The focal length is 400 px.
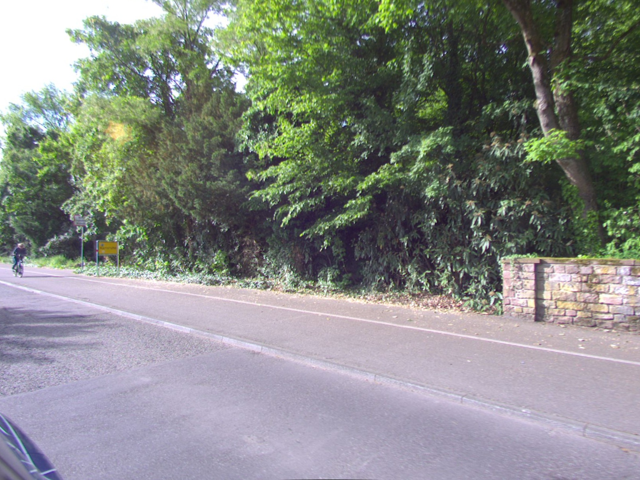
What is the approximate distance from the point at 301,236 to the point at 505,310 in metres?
6.43

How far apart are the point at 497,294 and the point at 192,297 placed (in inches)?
327

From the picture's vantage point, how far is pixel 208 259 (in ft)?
54.0

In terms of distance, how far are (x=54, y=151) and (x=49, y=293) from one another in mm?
27905

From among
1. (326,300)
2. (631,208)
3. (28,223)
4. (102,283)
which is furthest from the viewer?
(28,223)

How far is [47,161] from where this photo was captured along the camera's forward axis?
36.9 m

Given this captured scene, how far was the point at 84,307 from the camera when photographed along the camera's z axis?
10.7 m

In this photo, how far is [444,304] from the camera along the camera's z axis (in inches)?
353

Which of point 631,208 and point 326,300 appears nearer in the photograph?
point 631,208

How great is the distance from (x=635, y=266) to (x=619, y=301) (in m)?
0.64

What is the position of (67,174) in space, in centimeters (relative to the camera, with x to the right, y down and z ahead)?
(-2280, -581, 3685)

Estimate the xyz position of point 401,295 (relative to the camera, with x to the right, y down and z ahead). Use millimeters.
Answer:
(2025, 1346, 9851)

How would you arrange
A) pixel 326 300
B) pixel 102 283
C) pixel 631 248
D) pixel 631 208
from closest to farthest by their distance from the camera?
pixel 631 248 < pixel 631 208 < pixel 326 300 < pixel 102 283

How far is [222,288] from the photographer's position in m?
14.1

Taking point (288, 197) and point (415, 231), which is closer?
point (415, 231)

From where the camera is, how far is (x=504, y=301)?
8409 millimetres

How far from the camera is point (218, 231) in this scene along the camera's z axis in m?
15.7

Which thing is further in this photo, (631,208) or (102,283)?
(102,283)

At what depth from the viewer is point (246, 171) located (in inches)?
502

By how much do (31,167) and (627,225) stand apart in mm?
46983

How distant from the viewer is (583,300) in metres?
7.02

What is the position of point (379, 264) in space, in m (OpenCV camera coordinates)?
(1.89, 0.76, 12.65)

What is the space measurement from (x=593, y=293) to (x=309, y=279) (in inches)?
300
